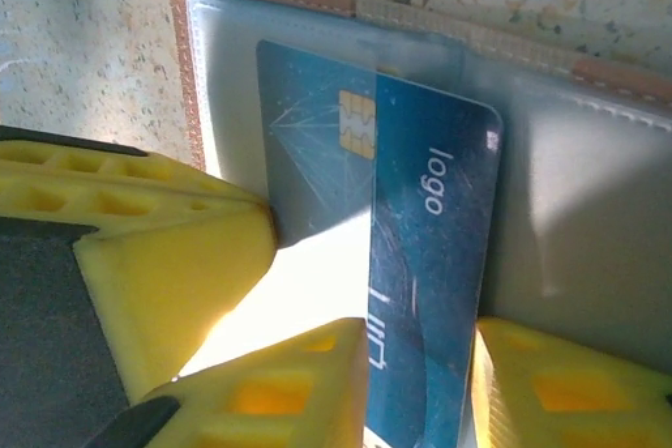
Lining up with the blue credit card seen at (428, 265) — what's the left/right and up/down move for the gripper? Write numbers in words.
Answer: two millimetres right / fourteen millimetres up
